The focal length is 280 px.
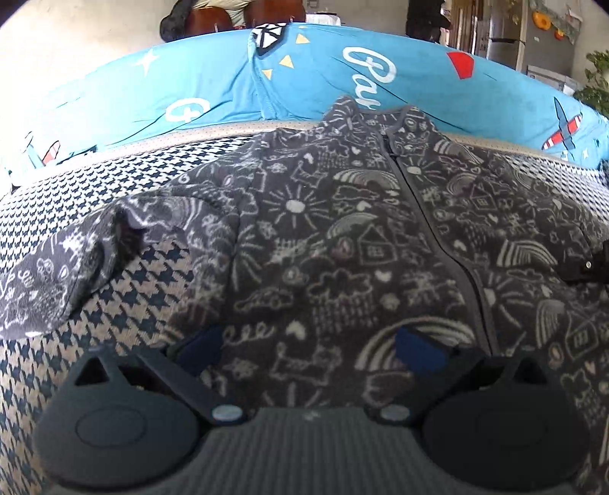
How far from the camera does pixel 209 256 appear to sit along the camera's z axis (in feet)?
0.519

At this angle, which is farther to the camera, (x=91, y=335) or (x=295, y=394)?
(x=91, y=335)

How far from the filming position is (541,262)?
0.184 meters

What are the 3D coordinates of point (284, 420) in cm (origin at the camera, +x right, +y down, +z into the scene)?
(-0.6, 3.6, 5.7)

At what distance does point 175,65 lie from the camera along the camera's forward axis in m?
0.325

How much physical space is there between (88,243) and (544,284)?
34.1cm

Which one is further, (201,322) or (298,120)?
(298,120)

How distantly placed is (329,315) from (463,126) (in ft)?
1.408

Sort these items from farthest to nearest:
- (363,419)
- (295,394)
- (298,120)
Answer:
(298,120) → (295,394) → (363,419)

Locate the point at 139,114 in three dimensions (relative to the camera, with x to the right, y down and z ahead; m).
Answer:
(-0.278, -0.242, 0.354)

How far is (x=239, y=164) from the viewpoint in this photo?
0.249 m

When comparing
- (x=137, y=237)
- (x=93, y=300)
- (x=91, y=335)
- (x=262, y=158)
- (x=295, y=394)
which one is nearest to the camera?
(x=295, y=394)

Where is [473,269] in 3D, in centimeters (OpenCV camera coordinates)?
(11.1, 0.5, 17.1)

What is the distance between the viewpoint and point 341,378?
0.428 feet

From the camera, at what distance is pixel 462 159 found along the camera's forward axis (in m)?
0.305

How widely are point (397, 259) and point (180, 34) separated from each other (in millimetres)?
1795

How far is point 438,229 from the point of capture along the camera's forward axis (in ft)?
0.709

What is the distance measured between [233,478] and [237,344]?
0.349ft

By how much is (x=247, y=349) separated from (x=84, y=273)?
0.432 feet

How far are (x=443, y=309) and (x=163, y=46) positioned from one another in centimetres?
51.6

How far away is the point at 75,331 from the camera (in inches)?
5.83

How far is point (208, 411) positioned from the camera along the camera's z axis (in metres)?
0.059

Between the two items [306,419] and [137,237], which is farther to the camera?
[137,237]
